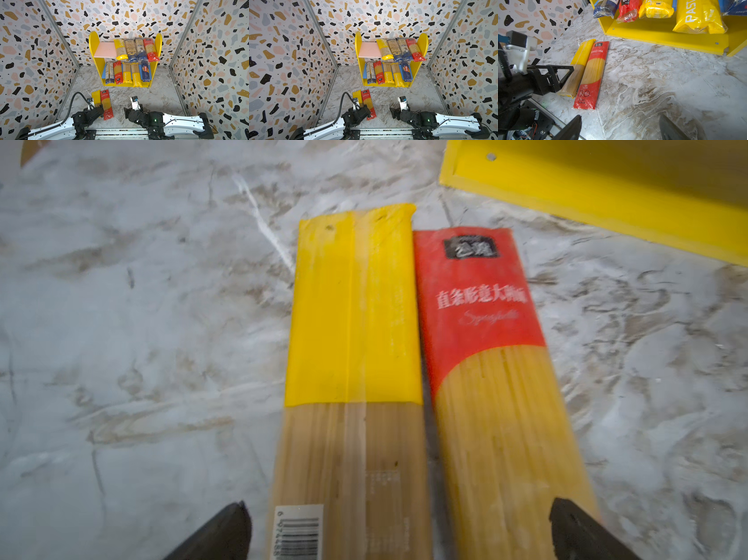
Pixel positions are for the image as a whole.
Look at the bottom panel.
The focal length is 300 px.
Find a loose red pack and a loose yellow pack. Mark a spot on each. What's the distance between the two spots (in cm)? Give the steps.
Loose red pack: at (489, 394), depth ≈ 17.4 cm
Loose yellow pack: at (349, 311), depth ≈ 18.7 cm
Gap across the image ≈ 9.5 cm
Depth gap = 18.7 - 17.4 = 1.3 cm
Distance = sqrt(gap across the image^2 + depth gap^2) = sqrt(9.5^2 + 1.3^2) = 9.6 cm
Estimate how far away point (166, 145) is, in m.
0.262
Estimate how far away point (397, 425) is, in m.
0.163
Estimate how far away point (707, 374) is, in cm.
23.0
